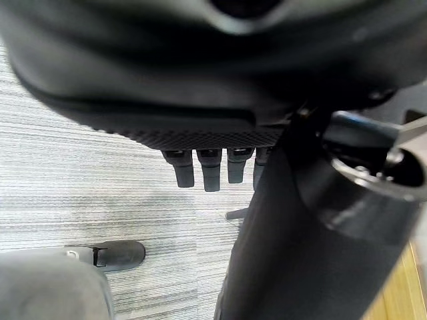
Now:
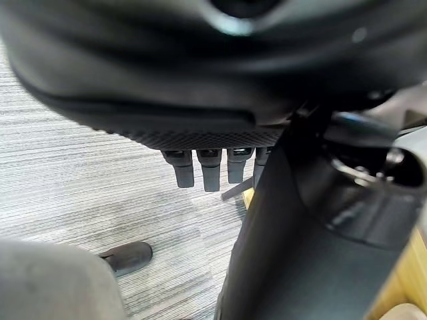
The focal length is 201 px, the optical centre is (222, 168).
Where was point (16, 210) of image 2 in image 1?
[28, 182]
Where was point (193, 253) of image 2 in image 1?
[184, 265]
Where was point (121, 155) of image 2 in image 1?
[139, 153]
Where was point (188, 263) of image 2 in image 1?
[176, 274]
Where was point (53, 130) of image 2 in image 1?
hidden
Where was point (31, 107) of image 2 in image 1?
hidden
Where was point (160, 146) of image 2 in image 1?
on the gripper
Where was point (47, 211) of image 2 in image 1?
[57, 189]
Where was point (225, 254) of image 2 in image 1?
[215, 274]
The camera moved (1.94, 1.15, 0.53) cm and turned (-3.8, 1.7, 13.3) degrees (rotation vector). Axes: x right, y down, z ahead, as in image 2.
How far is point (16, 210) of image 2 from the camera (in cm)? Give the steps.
Match in image 1: (28, 182)
Lens distortion: small
With the camera's turn undone = (28, 182) rotated by (3.8, -1.7, -13.3) degrees = (25, 215)
Shift in x = 25 - 16 = 9 px, too small to triangulate
Depth by eye ≈ 46.2 cm
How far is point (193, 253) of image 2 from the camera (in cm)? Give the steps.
Match in image 1: (184, 265)
Lens distortion: small
With the camera's turn undone = (184, 265) rotated by (3.8, -1.7, -13.3) degrees = (200, 256)
Shift in x = 200 - 193 = 7 px, too small to triangulate
Depth by eye ≈ 58.3 cm
